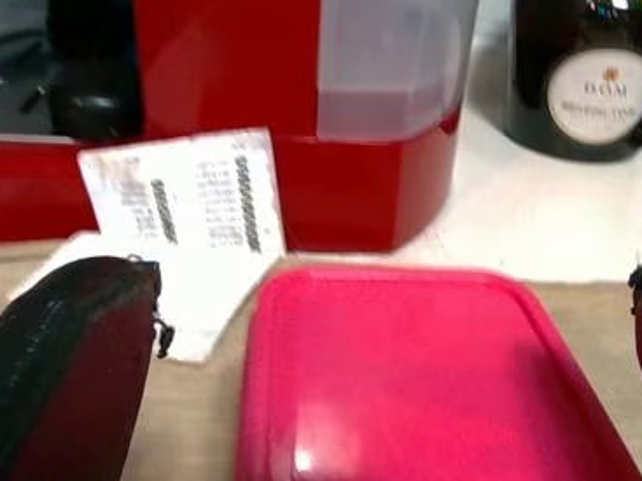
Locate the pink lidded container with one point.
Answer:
(436, 466)

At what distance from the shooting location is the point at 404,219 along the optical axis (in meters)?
0.279

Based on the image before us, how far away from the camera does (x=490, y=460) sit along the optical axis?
0.122 m

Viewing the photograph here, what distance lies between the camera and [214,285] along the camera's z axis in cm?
24.6

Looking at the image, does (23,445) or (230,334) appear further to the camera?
(230,334)

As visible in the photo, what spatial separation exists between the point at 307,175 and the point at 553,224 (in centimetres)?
14.2

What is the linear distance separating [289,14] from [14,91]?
0.156 meters

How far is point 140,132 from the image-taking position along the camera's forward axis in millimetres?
261

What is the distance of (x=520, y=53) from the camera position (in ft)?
1.183

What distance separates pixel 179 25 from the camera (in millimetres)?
224

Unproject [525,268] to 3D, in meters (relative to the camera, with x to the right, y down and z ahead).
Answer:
(0.087, 0.012, 0.298)

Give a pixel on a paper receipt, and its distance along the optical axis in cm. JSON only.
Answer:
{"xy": [181, 212], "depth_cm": 24.7}

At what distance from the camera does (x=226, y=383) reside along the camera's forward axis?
215mm

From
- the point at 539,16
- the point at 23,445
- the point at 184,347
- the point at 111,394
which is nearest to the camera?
the point at 23,445

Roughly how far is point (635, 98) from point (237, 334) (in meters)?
0.241

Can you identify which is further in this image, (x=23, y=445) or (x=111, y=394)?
(x=111, y=394)

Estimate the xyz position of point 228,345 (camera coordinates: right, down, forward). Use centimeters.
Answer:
(-3.0, 3.4, 23.0)

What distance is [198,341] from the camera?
226mm
